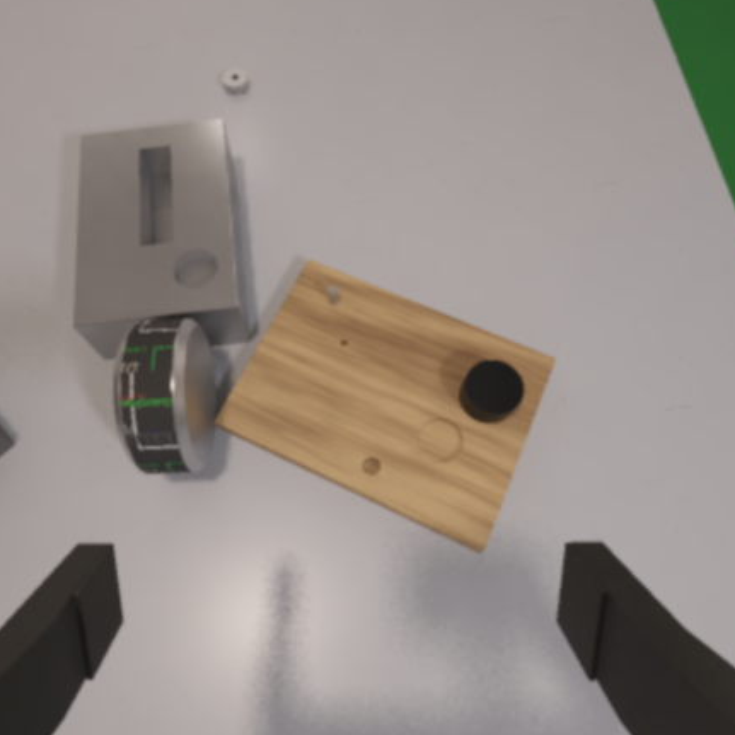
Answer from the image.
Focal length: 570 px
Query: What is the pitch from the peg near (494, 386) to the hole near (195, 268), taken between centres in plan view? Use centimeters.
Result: 18.8
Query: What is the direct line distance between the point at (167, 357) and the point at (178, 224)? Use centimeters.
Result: 11.4
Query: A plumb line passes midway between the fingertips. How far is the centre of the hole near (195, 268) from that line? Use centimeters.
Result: 20.1
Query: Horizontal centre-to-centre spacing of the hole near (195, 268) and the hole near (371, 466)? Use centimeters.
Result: 15.4
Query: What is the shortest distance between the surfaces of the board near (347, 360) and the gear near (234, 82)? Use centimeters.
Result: 17.3
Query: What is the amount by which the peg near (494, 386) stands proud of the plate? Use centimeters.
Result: 1.8
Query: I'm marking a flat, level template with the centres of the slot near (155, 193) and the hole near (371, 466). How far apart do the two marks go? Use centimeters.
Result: 21.6
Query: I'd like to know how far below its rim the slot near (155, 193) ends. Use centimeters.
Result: 2.4
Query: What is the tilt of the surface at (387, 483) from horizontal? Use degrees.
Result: 0
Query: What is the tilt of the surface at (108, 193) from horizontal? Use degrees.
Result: 0
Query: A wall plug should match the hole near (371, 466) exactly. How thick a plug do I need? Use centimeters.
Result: 1.1
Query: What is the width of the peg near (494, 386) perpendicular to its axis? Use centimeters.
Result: 3.4
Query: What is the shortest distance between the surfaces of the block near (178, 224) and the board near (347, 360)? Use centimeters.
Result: 1.1
